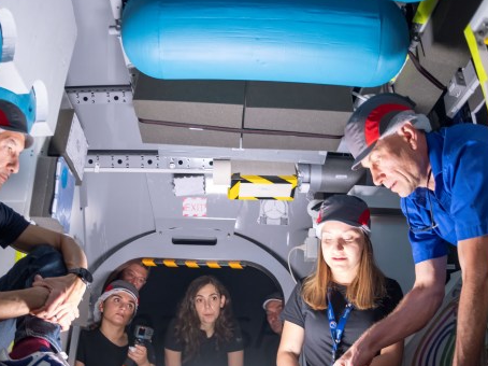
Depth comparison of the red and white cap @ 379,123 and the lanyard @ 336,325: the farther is the lanyard.
